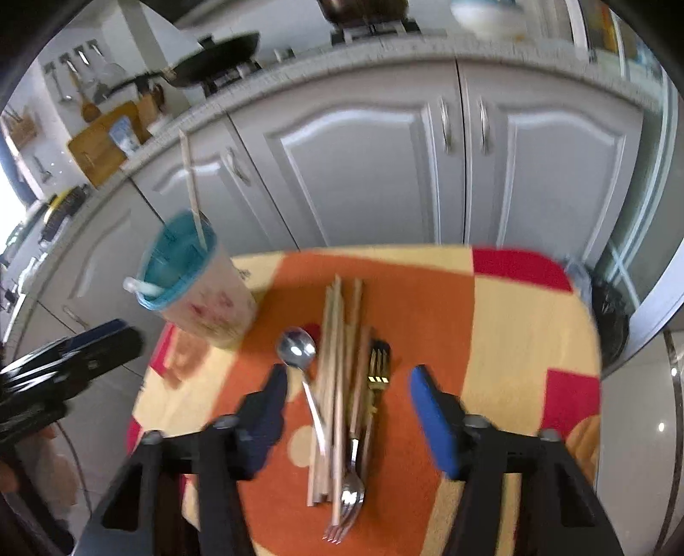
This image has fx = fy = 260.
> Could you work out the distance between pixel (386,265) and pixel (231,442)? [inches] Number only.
10.8
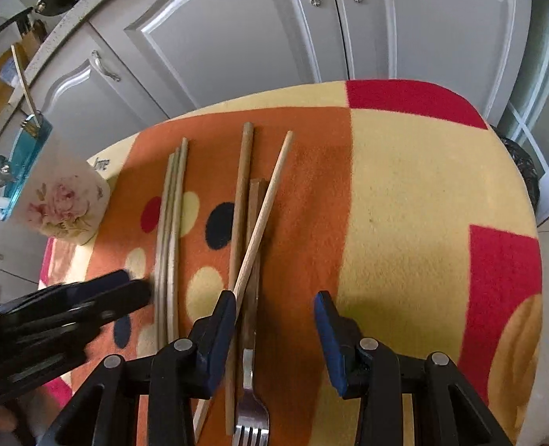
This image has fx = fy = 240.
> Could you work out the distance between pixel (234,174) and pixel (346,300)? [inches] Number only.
4.9
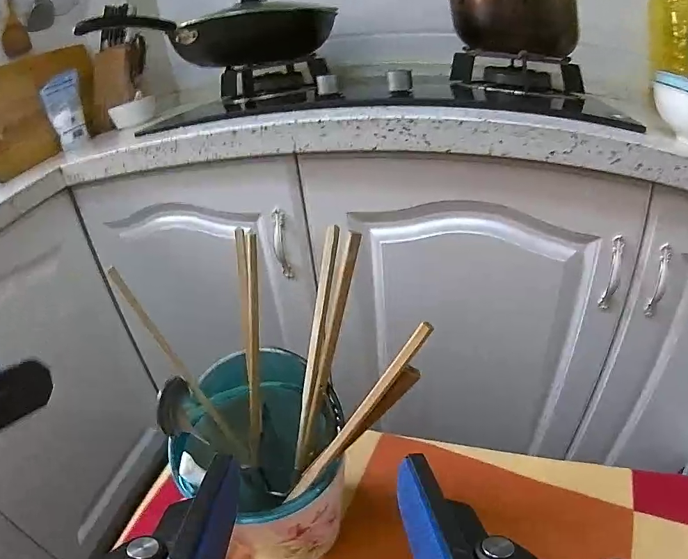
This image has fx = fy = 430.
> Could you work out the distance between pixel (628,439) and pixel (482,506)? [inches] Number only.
19.0
